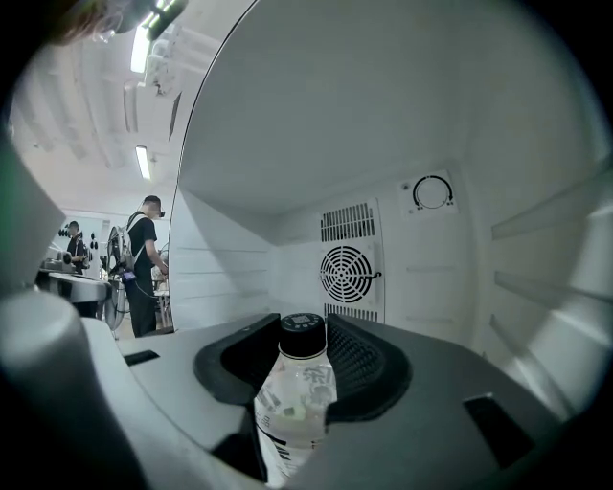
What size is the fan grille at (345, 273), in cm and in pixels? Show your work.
True size ~ 8.4 cm
Edges: (328, 253), (364, 296)
Apparent size = sqrt((364 - 328)**2 + (296 - 253)**2) = 56 px
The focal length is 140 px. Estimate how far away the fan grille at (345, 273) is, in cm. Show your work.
Distance = focal length * true size / apparent size = 140 * 8.4 / 56 = 21.0 cm
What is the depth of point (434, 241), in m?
0.135
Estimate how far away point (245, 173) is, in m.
0.172
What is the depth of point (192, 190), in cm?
19.9
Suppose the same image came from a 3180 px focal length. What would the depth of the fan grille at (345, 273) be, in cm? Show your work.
Distance = focal length * true size / apparent size = 3180 * 8.4 / 56 = 477.0 cm
